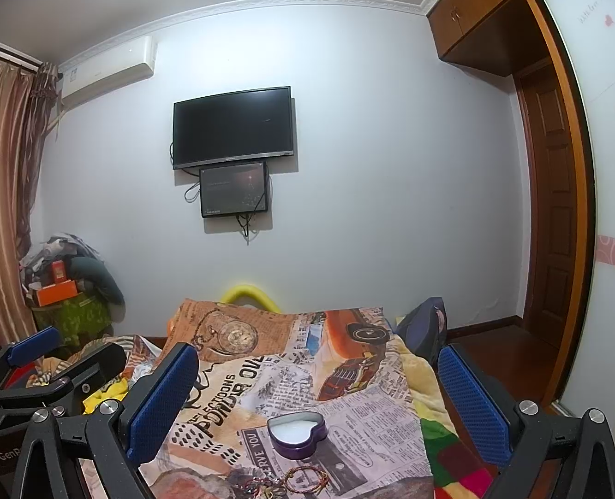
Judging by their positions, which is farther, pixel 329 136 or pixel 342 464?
pixel 329 136

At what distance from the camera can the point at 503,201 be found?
1701 millimetres

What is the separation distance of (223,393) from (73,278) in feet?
4.709

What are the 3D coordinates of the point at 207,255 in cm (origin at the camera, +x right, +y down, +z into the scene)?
(-60.4, 3.4, 166.0)

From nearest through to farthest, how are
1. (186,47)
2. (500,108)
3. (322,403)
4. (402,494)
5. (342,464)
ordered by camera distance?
(402,494) → (342,464) → (322,403) → (186,47) → (500,108)

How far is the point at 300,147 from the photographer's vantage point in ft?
5.269

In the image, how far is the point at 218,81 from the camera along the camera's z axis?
152.7cm

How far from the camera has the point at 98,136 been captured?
151.3 centimetres

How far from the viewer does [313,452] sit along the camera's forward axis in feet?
1.209

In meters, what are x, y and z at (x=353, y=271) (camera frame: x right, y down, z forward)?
(0.279, 0.130, 1.710)

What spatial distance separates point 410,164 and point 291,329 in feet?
4.106

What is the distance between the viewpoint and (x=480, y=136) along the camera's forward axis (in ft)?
5.363

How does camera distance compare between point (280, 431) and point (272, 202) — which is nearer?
point (280, 431)

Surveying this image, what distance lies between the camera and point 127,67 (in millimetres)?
1320

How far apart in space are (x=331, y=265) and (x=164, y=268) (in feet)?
3.472

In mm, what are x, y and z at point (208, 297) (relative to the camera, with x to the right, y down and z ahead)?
(-618, 296, 1690)

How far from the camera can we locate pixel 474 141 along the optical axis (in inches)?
64.50

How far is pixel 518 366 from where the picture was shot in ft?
4.300

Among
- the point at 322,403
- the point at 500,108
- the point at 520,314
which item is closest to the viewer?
the point at 322,403

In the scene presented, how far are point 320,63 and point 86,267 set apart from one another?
75.95 inches

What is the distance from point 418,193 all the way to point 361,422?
152.0 centimetres

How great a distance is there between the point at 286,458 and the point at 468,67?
242.5 cm

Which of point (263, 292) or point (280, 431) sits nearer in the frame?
point (280, 431)
